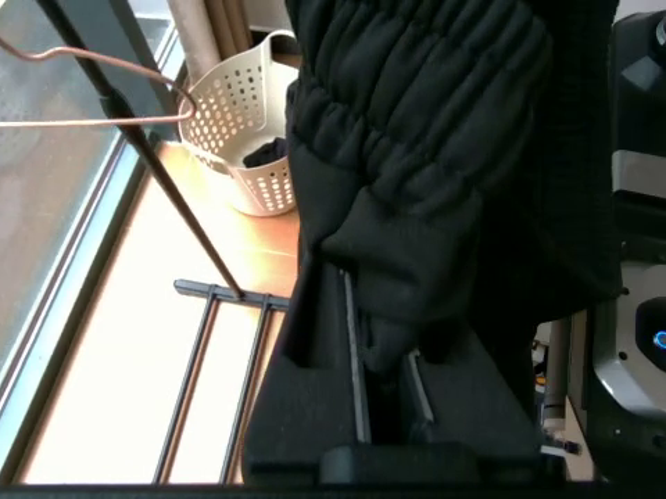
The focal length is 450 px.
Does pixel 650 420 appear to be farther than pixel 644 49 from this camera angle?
No

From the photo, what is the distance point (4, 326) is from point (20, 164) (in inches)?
17.02

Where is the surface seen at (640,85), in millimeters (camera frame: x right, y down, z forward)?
(345, -185, 505)

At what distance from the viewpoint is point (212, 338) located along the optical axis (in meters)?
1.312

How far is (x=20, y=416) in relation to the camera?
1186 millimetres

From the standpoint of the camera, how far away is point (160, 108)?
59.29 inches

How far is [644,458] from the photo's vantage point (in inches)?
14.74

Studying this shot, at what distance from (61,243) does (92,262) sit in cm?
10.4

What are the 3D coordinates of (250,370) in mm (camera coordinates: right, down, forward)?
(-229, 335, 1241)

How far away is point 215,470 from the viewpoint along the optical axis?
116.6 cm

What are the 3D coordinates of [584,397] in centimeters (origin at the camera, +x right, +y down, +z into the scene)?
(22.3, 13.1, 39.9)

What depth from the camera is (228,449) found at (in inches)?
46.16

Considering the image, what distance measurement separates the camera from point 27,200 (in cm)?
113.0

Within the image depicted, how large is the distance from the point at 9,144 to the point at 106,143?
0.368 meters

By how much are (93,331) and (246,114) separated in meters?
0.818

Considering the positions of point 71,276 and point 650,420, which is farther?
point 71,276

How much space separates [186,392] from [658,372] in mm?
1143

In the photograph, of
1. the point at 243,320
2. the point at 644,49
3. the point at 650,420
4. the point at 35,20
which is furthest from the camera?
the point at 243,320

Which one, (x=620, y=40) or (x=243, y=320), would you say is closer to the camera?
(x=620, y=40)

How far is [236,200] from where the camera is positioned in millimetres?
1380

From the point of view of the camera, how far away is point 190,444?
1.198m

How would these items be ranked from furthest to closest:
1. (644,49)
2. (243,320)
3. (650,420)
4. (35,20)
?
(243,320), (35,20), (644,49), (650,420)

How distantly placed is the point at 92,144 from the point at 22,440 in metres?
0.841
